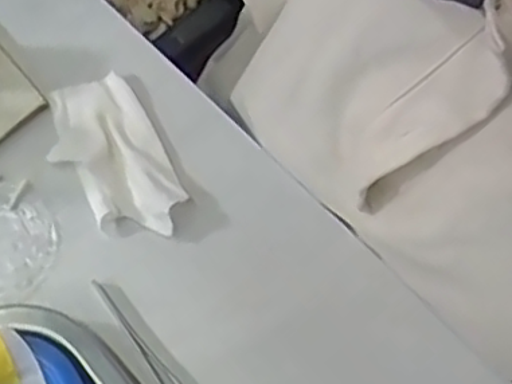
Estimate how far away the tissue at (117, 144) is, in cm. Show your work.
Edges: (86, 82), (164, 236)
Physical size ≈ 8.1 cm
Size in pixels = √((164 − 86)² + (236 − 82)²) = 173 px
Focal length ≈ 790 px
Distance = focal length × physical size / size in pixels = 790 × 8.1 / 173 = 37.0 cm
